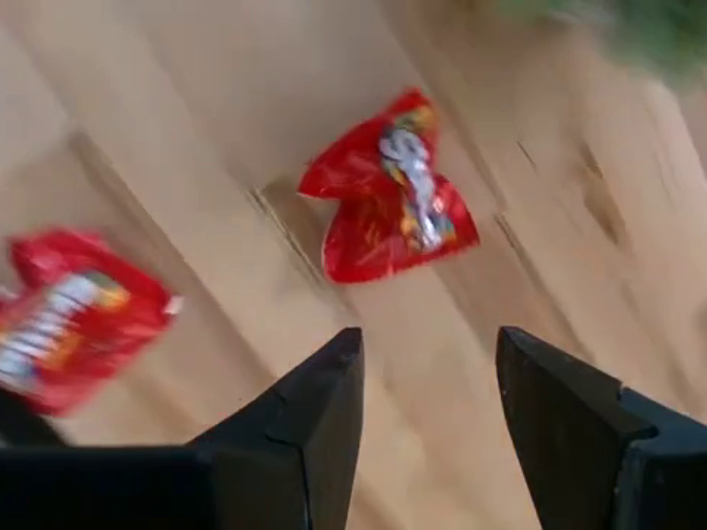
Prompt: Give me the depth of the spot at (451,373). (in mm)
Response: 230 mm.

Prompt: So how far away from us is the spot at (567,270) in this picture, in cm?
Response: 21.9 cm.

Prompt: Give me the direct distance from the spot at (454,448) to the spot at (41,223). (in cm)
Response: 21.3 cm.

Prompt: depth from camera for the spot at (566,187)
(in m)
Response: 0.209 m.

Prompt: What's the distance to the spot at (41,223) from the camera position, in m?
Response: 0.204 m.

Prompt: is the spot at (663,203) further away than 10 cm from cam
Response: Yes.

